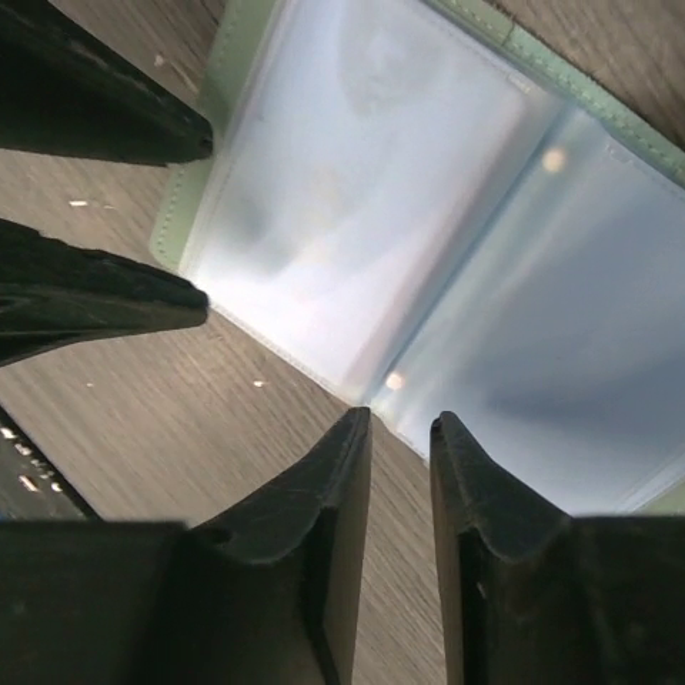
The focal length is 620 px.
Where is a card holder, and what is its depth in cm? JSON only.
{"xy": [453, 231], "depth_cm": 14.3}
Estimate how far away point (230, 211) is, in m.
0.164
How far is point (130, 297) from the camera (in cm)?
11.7
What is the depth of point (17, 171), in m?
0.193
